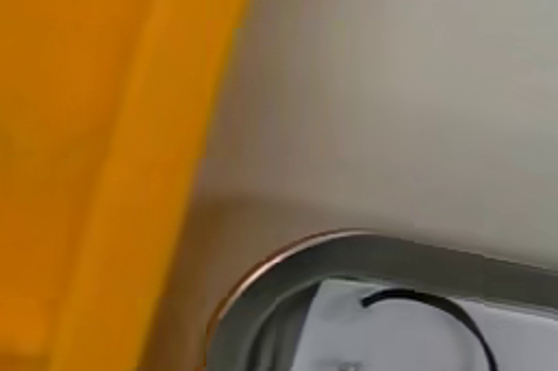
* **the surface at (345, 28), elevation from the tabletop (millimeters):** 0
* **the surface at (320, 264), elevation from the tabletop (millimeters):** 30
